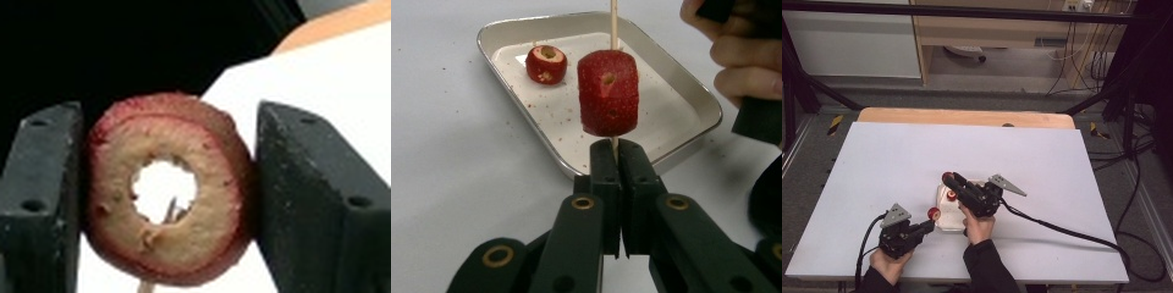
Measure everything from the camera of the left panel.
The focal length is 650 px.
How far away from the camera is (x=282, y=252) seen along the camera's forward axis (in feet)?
0.31

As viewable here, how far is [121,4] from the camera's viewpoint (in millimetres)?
1472

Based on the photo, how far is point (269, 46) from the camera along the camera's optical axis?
157.3 cm

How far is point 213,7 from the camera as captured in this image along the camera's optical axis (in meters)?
1.57

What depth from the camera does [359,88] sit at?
0.41 meters

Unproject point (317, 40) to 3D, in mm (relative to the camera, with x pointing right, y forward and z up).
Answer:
(102, 563, 91)

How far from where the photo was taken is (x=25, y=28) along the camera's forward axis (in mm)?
1325

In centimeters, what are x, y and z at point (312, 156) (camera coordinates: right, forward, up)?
(1.5, 8.7, -0.1)

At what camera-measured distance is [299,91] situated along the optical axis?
1.507ft

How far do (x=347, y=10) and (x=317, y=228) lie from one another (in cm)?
53.2

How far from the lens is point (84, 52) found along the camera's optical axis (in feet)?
4.62

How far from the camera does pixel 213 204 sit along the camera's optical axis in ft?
0.32

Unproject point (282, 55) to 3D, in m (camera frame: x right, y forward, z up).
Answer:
(0.069, 0.543, 0.075)

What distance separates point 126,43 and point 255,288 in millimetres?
1221
